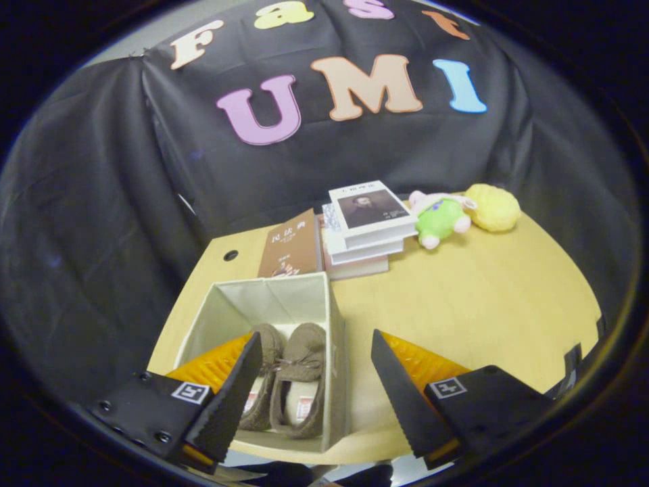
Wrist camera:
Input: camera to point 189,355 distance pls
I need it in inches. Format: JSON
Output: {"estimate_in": 8.8}
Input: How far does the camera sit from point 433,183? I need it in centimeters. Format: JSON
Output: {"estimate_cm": 79.5}
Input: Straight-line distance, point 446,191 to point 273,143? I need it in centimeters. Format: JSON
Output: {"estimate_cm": 72.4}
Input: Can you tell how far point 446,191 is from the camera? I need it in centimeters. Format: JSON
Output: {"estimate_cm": 80.6}
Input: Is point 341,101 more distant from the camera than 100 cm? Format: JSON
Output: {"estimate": false}
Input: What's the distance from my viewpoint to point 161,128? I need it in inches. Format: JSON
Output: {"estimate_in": 24.5}
